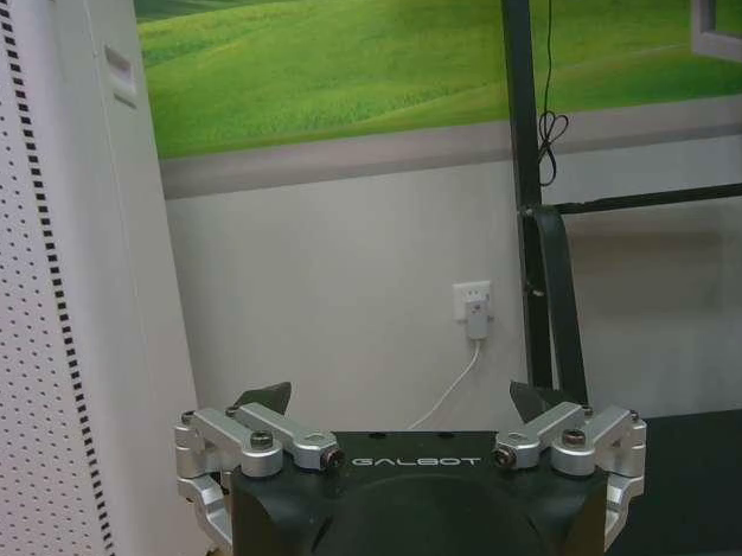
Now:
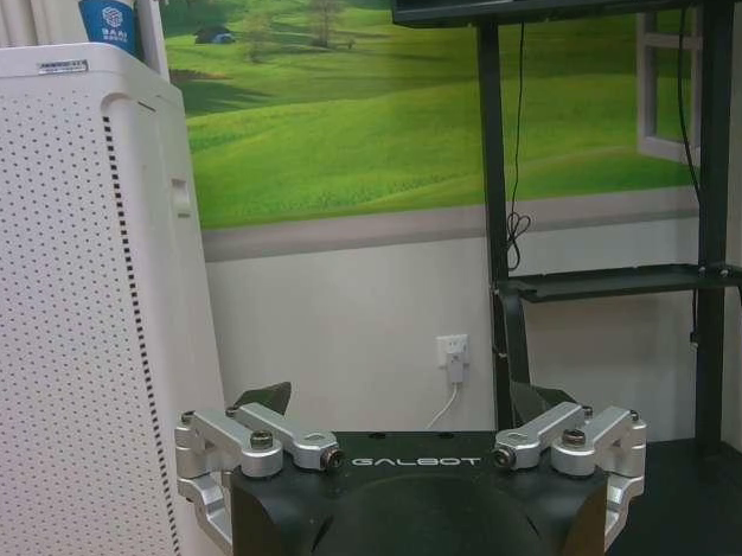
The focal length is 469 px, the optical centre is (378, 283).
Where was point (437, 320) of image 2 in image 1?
[454, 264]
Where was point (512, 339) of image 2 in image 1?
[552, 268]
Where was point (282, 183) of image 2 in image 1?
[263, 99]
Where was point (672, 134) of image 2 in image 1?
[735, 28]
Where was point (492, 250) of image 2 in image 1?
[520, 171]
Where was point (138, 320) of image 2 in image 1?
[44, 210]
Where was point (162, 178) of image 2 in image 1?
[88, 35]
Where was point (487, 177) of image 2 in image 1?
[513, 73]
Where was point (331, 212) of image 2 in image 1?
[322, 134]
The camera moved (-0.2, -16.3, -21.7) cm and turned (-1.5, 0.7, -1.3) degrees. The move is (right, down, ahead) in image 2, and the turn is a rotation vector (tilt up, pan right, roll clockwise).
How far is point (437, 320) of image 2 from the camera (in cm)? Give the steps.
Match in image 1: (454, 264)
Lens distortion: small
Corrected for the turn = (454, 264) rotated by (1.5, -0.7, 1.3) degrees = (449, 253)
Disparity in y = 253 − 320 = -67 px
Pixels from centre = 253 − 283 = -30 px
Depth = (focal length × move down − pixels from centre × move ahead) / disparity = (469 × (-16.3) − (-30) × (-21.7)) / (-67) = (-7644.7 − 651) / (-67) = -8295.7 / (-67) = 123.8 cm
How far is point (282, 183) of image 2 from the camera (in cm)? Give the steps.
Match in image 1: (263, 99)
Lens distortion: small
Corrected for the turn = (263, 99) rotated by (1.5, -0.7, 1.3) degrees = (260, 81)
Disparity in y = 81 − 183 = -102 px
Pixels from centre = 81 − 283 = -202 px
Depth = (focal length × move down − pixels from centre × move ahead) / disparity = (469 × (-16.3) − (-202) × (-21.7)) / (-102) = (-7644.7 − 4383.4) / (-102) = -12028.1 / (-102) = 117.9 cm
